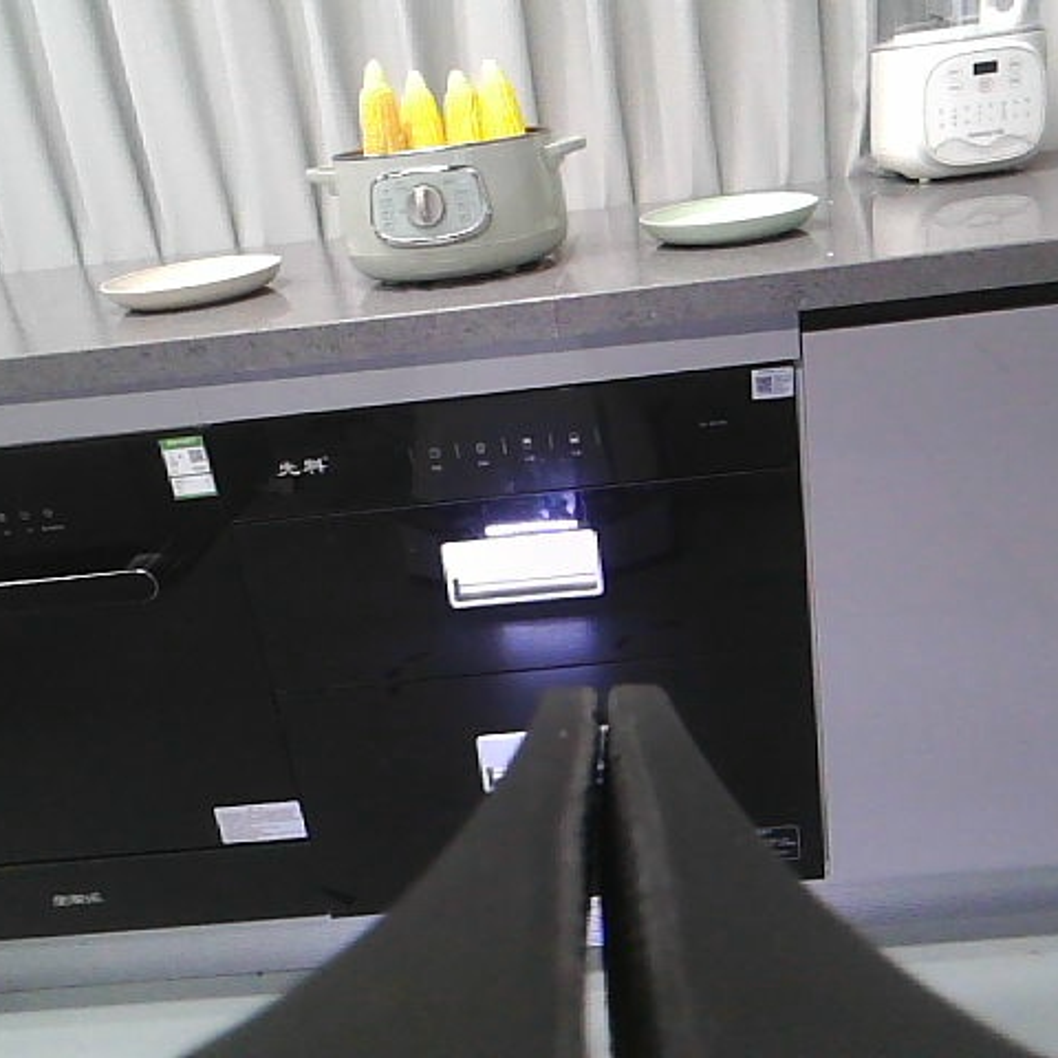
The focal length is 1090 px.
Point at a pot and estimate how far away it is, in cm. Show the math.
Pixel: (463, 208)
Endpoints: (444, 146), (461, 273)
Size in pixels = sqrt((461 - 444)**2 + (273 - 146)**2) = 128 px
True size ~ 12.3 cm
Depth = focal length * true size / size in pixels = 1090 * 12.3 / 128 = 104.7 cm
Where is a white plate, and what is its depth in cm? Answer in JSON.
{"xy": [146, 285], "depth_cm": 127.5}
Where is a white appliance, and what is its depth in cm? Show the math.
Pixel: (959, 93)
Endpoints: (871, 90), (1045, 90)
Size in pixels = 1045 - 871 = 174 px
True size ~ 21.3 cm
Depth = focal length * true size / size in pixels = 1090 * 21.3 / 174 = 133.4 cm
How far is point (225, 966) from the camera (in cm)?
137.6
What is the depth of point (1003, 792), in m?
1.231
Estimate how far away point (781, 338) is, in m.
1.039
